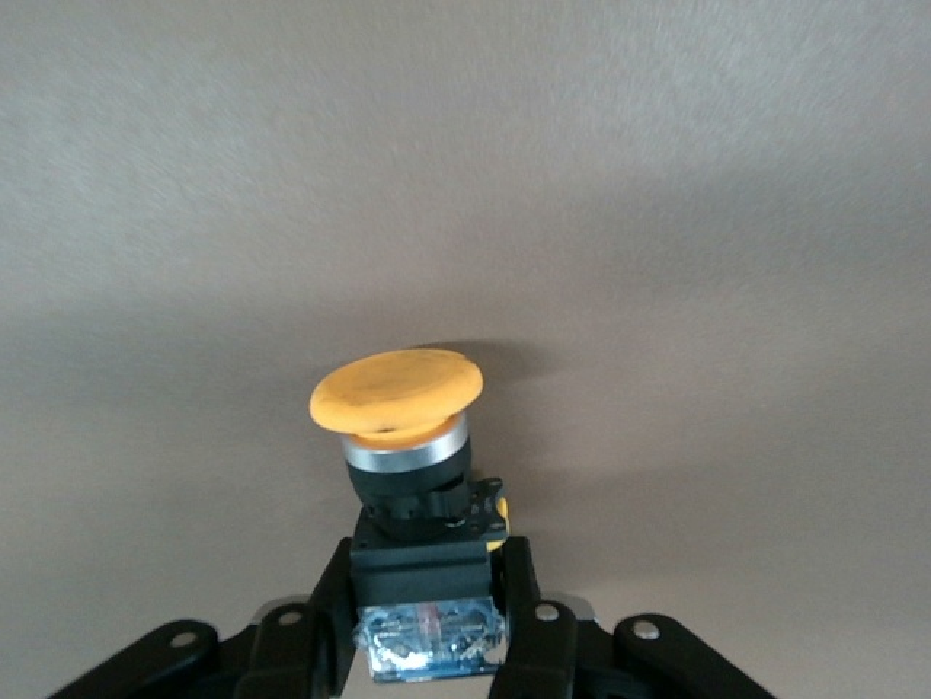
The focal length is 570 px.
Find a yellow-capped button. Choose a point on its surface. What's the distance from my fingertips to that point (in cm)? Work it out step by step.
Where the fingertips would meet: at (434, 569), depth ≈ 16.4 cm
Yellow-capped button: at (389, 399), depth ≈ 11.7 cm
Forward = object depth - fingertip depth = 11.7 - 16.4 = -4.7 cm
Right of the fingertips ≈ -0.6 cm
Down from the fingertips ≈ -5.3 cm
Total distance = sqrt(forward^2 + right^2 + down^2) = sqrt((-4.7)^2 + (-0.6)^2 + (-5.3)^2) = 7.1 cm
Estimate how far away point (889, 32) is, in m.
0.13
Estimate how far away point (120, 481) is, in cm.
16.0
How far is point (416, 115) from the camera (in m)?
0.13
